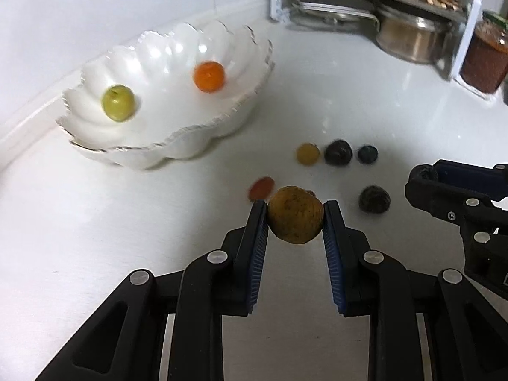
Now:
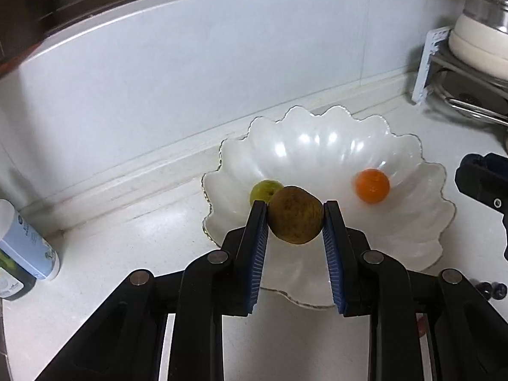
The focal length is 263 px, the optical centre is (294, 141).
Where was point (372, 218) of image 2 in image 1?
[212, 103]
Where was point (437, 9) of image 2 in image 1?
out of view
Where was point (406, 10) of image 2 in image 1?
out of view
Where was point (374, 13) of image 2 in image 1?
out of view
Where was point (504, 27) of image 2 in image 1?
out of view
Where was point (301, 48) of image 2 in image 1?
out of view
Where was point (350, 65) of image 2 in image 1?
out of view
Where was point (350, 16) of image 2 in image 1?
out of view
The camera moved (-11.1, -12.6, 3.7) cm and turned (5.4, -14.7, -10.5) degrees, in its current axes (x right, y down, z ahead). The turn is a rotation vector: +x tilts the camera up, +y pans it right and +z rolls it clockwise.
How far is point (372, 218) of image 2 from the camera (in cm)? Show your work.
Match in image 1: (212, 103)
Lens distortion: too large to triangulate
Depth by eye ≈ 31.0 cm
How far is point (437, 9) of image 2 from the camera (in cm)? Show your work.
Match in image 1: out of view, so can't triangulate
Depth by eye ≈ 48.5 cm
